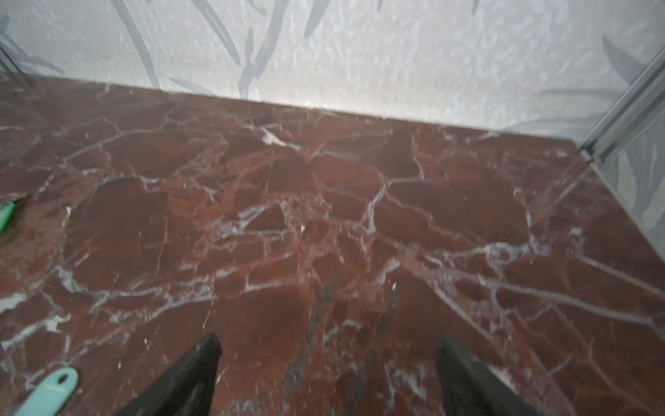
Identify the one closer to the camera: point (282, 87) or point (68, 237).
point (68, 237)
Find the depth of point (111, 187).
approx. 0.285 meters
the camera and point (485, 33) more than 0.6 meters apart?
no
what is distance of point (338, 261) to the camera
approx. 0.220 meters
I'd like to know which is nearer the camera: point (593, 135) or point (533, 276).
point (533, 276)
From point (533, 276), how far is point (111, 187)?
approx. 0.463 meters
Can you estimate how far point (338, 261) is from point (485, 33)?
approx. 0.357 meters
